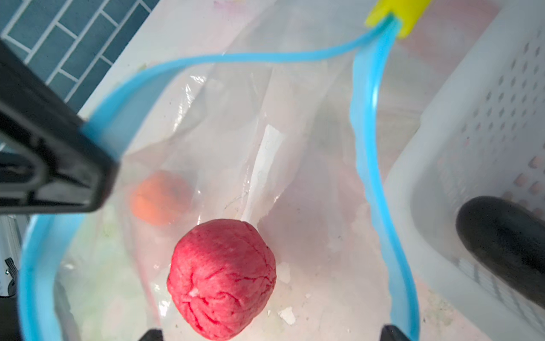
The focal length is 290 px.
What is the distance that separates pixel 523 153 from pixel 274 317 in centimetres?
23.6

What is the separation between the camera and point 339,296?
0.801ft

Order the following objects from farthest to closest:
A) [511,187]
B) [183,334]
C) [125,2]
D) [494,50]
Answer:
1. [125,2]
2. [183,334]
3. [511,187]
4. [494,50]

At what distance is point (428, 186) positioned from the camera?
16.1 cm

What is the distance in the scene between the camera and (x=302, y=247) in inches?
10.65

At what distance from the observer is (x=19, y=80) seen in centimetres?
6.2

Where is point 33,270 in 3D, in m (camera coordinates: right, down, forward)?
(-0.071, 0.028, 0.083)

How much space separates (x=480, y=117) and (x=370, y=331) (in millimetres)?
165

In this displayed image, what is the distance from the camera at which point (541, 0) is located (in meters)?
0.152

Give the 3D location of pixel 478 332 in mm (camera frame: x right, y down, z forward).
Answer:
(143, 105, 200)

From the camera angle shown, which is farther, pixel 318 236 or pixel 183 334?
pixel 183 334

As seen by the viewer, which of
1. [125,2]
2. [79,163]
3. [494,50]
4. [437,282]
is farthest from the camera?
[125,2]

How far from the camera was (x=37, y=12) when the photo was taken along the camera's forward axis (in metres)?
0.461

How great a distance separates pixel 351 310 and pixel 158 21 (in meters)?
0.515

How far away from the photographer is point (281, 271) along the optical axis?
0.273m

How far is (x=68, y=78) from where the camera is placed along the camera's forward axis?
0.536m

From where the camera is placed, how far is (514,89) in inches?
6.88

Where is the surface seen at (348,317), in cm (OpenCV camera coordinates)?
(6.2, 11.3, 23.6)

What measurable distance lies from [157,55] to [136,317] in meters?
0.367

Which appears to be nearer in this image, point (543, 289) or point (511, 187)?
point (543, 289)

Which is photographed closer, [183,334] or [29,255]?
[29,255]

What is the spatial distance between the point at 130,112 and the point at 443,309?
238mm

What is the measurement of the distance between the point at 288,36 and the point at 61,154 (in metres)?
0.338
